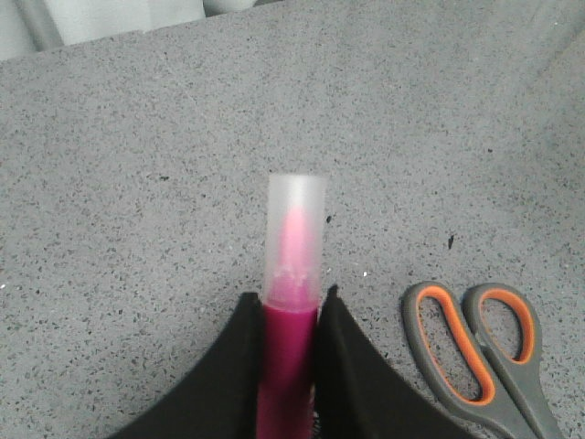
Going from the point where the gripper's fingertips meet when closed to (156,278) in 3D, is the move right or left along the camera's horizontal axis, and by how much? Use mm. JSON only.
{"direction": "left", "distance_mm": 77}

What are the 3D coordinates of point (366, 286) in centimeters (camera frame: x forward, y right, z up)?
(26.9, 4.4, -5.1)

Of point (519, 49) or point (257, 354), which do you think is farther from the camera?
point (519, 49)

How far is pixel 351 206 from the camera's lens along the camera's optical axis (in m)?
0.31

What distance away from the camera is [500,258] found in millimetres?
294

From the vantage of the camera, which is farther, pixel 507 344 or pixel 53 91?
pixel 53 91

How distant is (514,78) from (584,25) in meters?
0.16

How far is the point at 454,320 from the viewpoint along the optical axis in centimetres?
25.2

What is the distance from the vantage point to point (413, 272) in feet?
0.92

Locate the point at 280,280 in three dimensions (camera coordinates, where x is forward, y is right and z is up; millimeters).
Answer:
(104, -3, -18)

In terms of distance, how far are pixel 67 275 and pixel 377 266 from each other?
17.9 centimetres

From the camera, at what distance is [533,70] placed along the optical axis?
1.409ft

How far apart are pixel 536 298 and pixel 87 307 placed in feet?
0.85

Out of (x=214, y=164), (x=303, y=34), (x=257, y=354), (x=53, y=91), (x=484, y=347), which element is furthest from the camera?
(x=303, y=34)

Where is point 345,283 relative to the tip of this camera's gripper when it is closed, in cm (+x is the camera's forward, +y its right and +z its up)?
(15.3, 3.1, -1.6)

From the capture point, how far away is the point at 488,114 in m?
0.38

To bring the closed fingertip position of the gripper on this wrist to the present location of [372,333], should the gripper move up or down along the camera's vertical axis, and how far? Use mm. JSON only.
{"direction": "down", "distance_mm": 40}

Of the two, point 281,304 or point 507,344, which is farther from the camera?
point 507,344

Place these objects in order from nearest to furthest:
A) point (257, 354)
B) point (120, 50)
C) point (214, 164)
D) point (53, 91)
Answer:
point (257, 354) < point (214, 164) < point (53, 91) < point (120, 50)

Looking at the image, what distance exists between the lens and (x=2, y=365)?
0.717ft

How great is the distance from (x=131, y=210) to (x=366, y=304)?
15.4 centimetres

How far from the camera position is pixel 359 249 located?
28.5 cm

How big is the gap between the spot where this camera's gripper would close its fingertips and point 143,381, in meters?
0.14

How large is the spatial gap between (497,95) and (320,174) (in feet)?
0.64

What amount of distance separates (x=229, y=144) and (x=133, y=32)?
0.15m

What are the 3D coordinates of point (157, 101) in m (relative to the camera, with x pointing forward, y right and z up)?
(0.344, -0.103, 0.076)

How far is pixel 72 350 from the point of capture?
0.744 ft
